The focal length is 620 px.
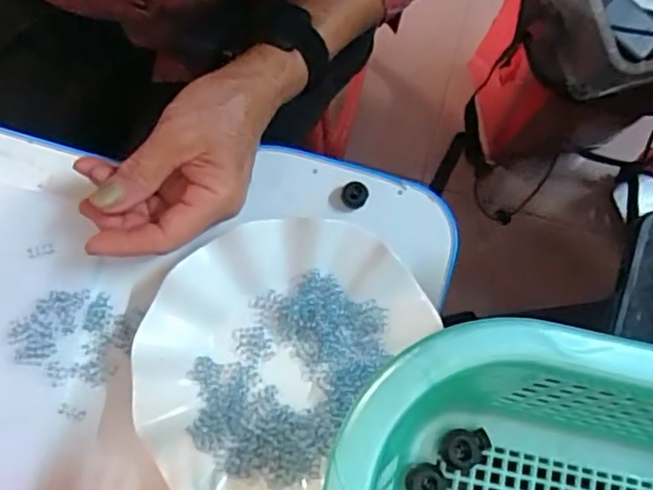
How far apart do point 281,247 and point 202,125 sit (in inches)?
3.43

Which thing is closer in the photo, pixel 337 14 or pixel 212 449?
pixel 212 449

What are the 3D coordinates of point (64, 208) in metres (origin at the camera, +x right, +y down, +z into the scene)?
(-0.172, -0.024, 0.406)

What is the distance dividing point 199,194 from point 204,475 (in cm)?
16.4

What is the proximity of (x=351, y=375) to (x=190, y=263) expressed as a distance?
12.0cm

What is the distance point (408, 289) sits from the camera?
14.97 inches

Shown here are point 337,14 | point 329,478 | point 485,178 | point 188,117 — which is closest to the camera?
point 329,478

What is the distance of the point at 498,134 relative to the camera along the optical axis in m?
1.054

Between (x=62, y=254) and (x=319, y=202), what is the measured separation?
16.9 cm

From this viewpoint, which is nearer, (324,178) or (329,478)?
(329,478)

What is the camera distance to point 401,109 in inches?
45.88

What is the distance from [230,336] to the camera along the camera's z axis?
387mm

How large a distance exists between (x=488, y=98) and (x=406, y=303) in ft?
2.542

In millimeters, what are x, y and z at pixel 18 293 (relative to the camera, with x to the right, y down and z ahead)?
(-194, 30, 390)

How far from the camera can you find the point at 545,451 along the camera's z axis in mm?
290

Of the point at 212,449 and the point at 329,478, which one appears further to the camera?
the point at 212,449

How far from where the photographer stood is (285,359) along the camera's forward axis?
0.387 meters

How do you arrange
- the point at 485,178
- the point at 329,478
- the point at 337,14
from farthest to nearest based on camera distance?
the point at 485,178
the point at 337,14
the point at 329,478

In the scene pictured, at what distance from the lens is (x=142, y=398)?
0.364m

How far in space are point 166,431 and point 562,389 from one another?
23.6cm

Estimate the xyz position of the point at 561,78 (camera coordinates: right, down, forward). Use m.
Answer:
(0.295, -0.210, 0.778)

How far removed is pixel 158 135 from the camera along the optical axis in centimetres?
35.3

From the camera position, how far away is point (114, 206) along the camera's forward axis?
35.2cm
